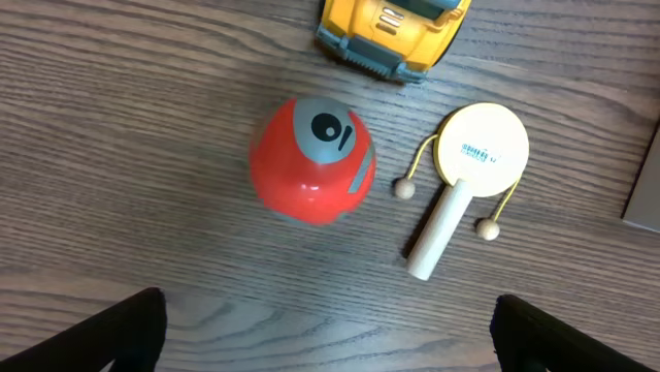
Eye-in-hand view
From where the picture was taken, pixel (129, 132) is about 7.1 inches away.
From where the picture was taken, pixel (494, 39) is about 7.0 inches away.
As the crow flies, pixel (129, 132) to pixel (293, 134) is 4.3 inches.
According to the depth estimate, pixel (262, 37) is 6.9 inches from the camera.
